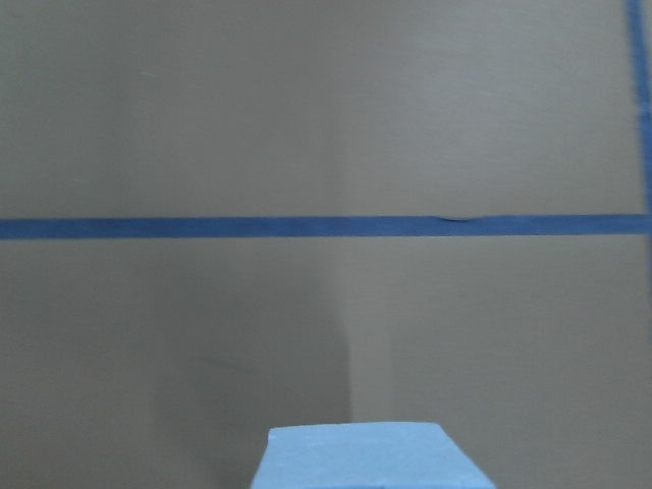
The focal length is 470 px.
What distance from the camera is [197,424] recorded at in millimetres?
213

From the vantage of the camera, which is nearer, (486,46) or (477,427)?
(477,427)

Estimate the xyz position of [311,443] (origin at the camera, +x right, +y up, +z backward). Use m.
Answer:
(-0.005, -0.066, -0.160)

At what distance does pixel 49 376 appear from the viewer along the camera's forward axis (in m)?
0.213

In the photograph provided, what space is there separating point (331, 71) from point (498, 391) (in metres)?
0.174

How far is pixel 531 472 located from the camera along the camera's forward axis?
0.708 feet

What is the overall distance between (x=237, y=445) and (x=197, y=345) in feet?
0.158

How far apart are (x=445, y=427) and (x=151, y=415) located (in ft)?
0.439

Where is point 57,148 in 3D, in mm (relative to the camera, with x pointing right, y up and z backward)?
(-130, 48, -228)

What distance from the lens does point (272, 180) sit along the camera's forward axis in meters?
0.229

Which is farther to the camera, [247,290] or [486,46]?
[486,46]

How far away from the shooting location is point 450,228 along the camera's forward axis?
229 millimetres

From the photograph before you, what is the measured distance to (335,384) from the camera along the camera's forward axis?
218mm

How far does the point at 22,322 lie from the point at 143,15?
0.160m

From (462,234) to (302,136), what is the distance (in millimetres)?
92

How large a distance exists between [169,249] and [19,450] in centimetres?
11.0

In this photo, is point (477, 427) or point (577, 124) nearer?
point (477, 427)

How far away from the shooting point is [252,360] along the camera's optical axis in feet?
0.713

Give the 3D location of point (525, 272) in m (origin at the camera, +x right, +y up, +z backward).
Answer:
(0.095, -0.012, -0.228)

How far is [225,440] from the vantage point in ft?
0.697

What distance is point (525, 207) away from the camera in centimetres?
23.2
